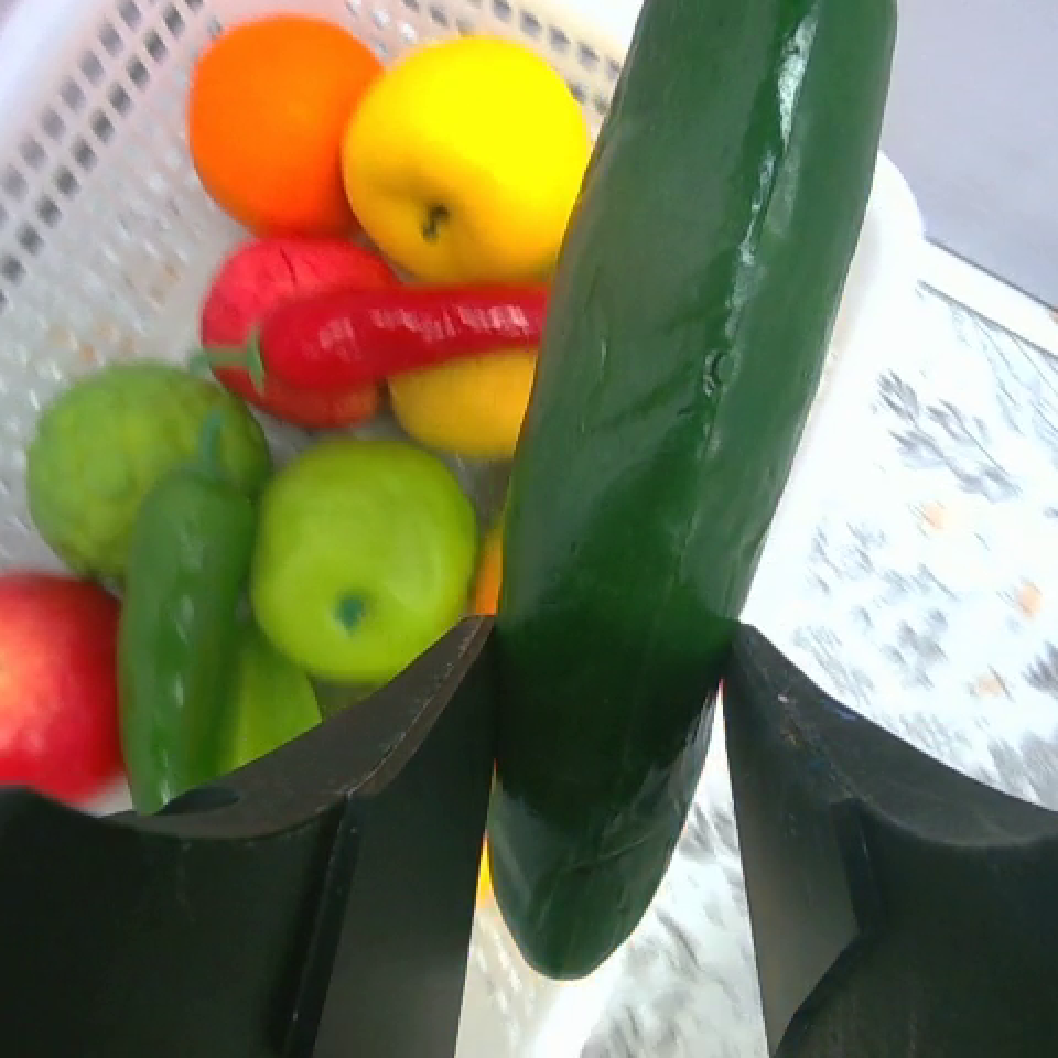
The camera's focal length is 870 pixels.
Question: Which vertical rule-of-thirds line is the white slotted basket at (78,241) nearer to: left or right?
Answer: left

Question: To drag the green apple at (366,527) toward the middle of the image, which side of it do you hold, right or left?
Answer: right

Question: Should the operator aim the camera further left or right to push the white slotted basket at (78,241) out of the frame sooner?
Answer: right

